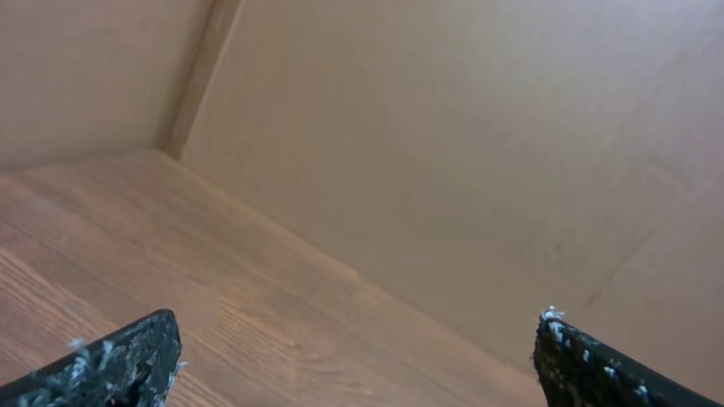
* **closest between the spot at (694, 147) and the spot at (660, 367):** The spot at (694, 147)
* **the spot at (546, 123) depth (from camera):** 588 millimeters
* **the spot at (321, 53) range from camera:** 647 millimeters
